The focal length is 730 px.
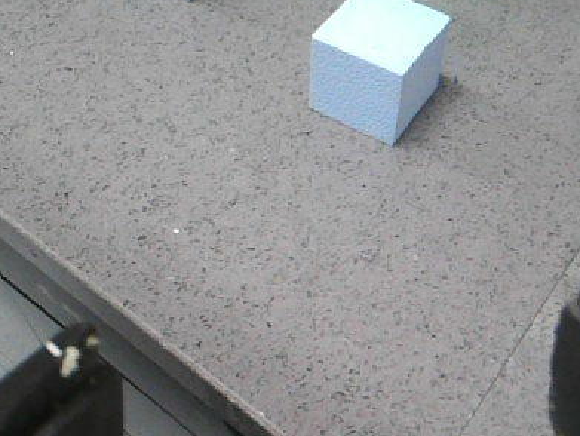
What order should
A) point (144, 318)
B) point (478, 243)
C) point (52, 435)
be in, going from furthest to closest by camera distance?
point (478, 243), point (144, 318), point (52, 435)

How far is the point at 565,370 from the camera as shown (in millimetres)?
109

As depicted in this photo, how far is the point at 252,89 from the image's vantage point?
1.513 ft

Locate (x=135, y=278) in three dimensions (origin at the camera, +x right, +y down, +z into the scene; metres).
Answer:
(-0.079, 0.031, 0.382)

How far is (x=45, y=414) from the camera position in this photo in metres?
0.094

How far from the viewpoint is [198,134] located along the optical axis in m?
0.439

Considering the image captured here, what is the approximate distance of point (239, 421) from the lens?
1.170 feet

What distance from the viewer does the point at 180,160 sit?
427mm

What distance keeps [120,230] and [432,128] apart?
19.4 cm

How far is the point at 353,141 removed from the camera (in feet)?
1.431

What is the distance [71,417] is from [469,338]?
0.289 m

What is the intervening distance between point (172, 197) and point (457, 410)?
188 millimetres

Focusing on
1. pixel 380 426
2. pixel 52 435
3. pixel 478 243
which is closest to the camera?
pixel 52 435

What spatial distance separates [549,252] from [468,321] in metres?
0.064

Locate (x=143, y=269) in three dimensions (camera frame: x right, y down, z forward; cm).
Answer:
(-7.6, 2.6, 38.5)

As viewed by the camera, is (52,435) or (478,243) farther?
(478,243)

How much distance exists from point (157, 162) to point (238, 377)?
141 mm

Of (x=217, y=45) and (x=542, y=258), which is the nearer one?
(x=542, y=258)

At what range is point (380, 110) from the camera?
1.364 ft

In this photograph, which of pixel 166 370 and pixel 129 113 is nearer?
pixel 166 370

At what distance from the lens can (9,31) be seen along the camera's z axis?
489 millimetres

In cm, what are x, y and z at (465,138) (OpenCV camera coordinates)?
(10.6, -4.8, 43.8)

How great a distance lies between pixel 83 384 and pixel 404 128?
0.358 meters
